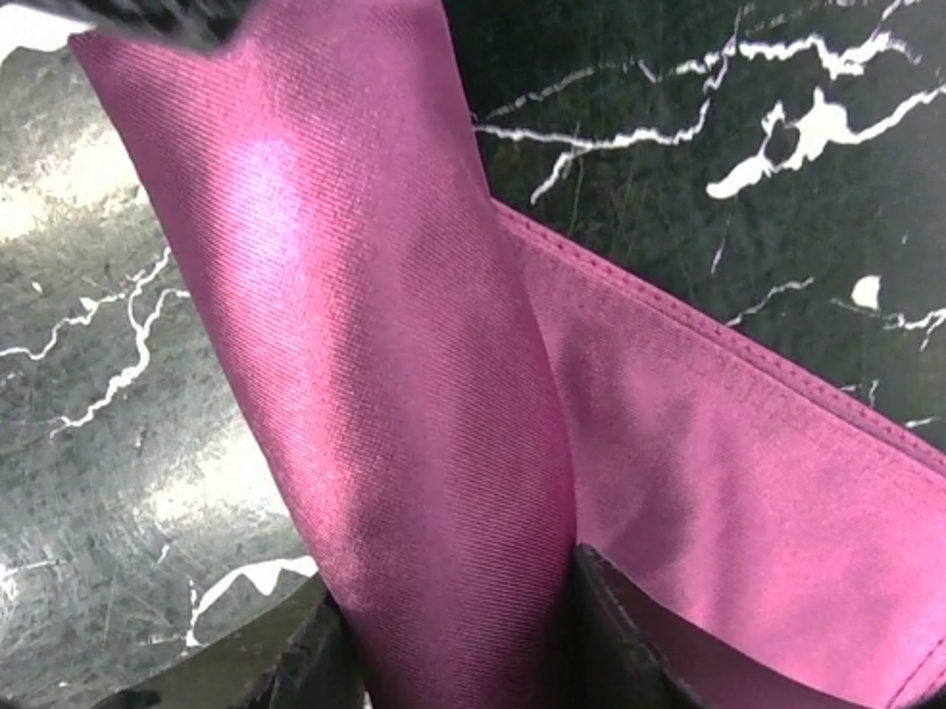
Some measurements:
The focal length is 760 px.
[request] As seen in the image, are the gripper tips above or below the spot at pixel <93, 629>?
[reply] above
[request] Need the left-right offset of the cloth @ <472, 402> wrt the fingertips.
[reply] right: 0.1 centimetres
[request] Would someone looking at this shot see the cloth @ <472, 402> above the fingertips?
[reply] yes
